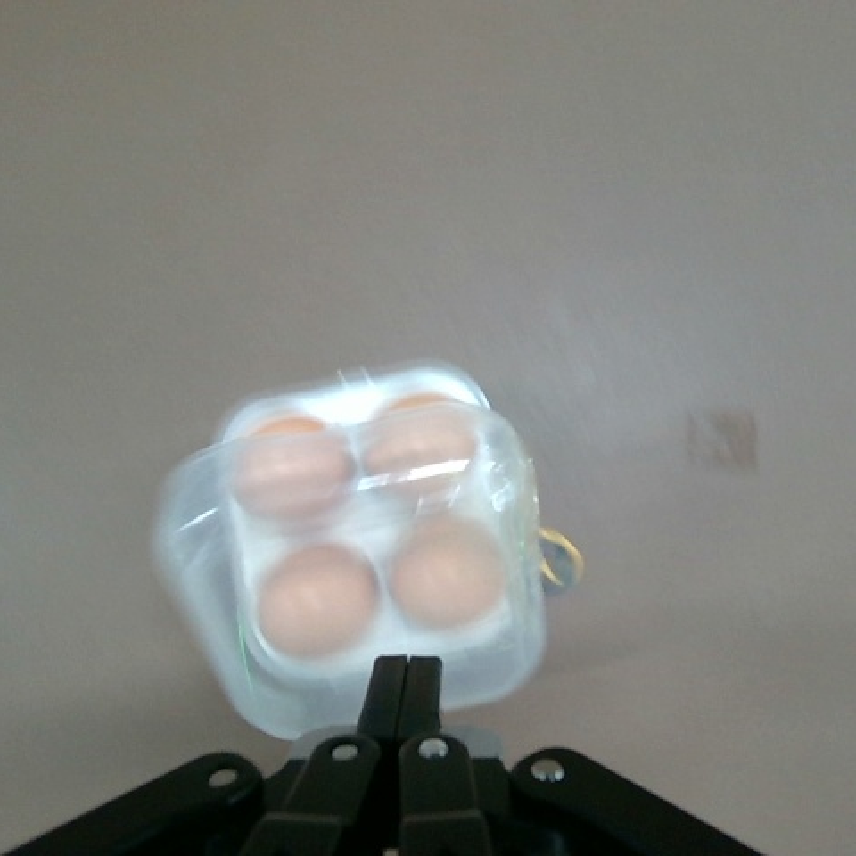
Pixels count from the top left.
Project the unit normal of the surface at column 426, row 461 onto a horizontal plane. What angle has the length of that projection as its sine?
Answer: About 29°
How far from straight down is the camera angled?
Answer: About 7°
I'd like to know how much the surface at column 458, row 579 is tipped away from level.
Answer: About 5°
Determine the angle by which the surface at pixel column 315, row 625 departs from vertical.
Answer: About 74°
